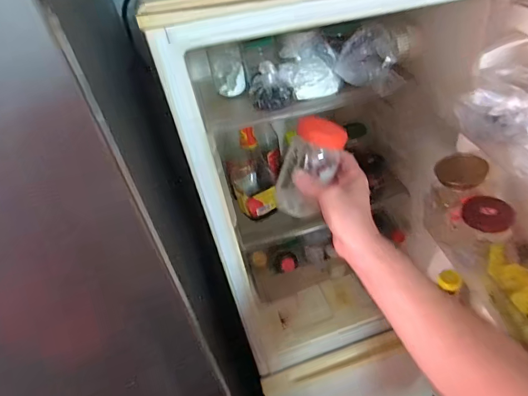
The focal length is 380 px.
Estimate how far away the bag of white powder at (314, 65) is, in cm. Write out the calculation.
Edges: (310, 31), (310, 100)
Actual size ≈ 13.4 cm
Size in the image = 100 - 31 = 69 px
Distance from the camera = focal length × actual size / size in the image = 380 × 13.4 / 69 = 73.8 cm
